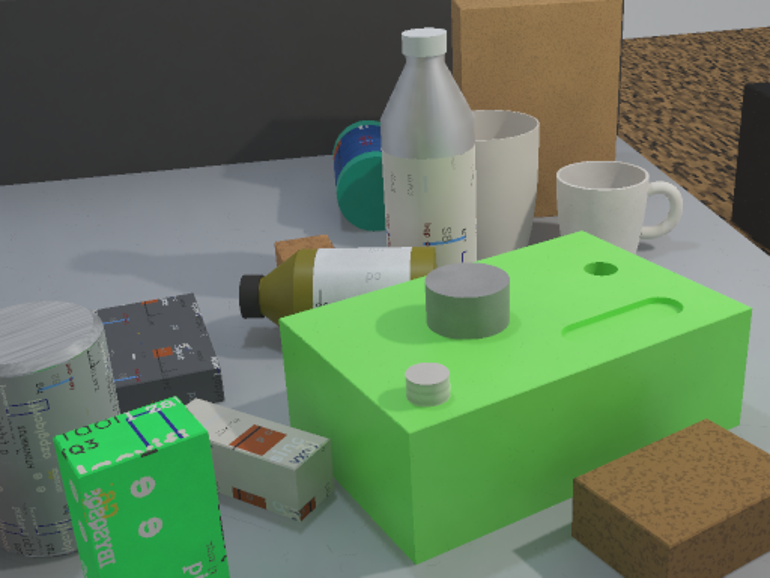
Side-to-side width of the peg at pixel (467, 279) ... 1.8 in
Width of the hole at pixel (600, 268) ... 0.8 in
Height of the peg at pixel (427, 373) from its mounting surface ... 0.5 in
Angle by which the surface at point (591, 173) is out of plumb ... 2°
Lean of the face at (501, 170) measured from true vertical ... 1°
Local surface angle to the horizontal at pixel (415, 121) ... 63°
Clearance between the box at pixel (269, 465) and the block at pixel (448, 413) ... 0.2 in
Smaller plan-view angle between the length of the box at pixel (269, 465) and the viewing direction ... 57°
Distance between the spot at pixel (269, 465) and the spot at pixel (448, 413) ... 4.1 in
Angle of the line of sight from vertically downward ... 65°
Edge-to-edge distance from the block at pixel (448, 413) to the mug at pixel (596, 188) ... 4.2 in
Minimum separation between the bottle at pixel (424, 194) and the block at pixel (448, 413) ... 3.1 in
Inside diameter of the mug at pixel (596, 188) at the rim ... 2.6 in
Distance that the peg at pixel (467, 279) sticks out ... 1.0 in
